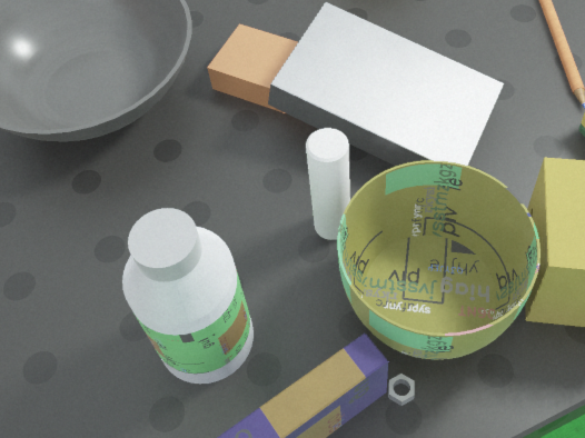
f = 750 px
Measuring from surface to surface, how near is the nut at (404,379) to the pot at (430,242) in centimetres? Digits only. 1
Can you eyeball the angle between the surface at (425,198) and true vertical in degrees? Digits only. 11
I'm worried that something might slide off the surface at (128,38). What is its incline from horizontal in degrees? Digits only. 35
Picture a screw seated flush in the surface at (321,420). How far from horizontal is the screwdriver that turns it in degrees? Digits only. 0
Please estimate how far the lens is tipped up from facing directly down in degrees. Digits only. 32
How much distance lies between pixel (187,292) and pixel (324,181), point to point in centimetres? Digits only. 10
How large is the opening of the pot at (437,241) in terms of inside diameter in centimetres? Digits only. 10
